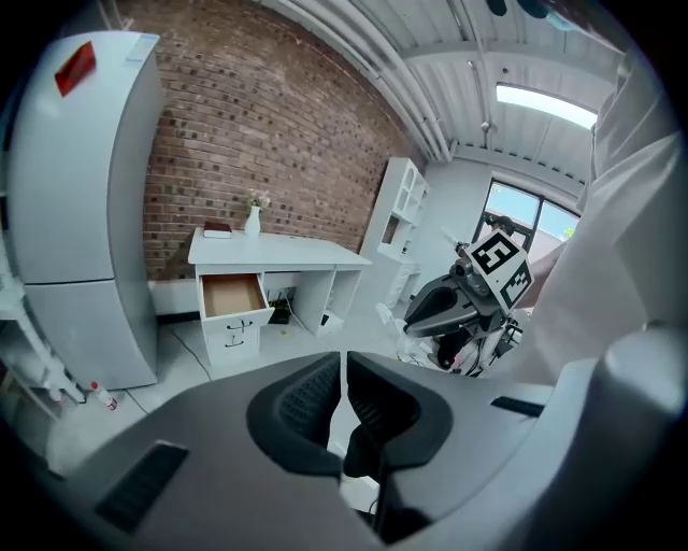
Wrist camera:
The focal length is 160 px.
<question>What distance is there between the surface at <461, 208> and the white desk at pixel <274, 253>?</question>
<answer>360 cm</answer>
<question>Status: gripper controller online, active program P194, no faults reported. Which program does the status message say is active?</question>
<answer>The active program is P194.</answer>
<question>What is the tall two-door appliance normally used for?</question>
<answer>Keeping food cold</answer>
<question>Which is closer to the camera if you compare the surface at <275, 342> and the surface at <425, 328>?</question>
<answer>The surface at <425, 328></answer>
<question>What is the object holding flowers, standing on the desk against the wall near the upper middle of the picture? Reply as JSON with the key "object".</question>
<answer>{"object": "white vase"}</answer>
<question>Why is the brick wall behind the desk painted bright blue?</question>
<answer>It isn't blue; it's reddish-brown.</answer>
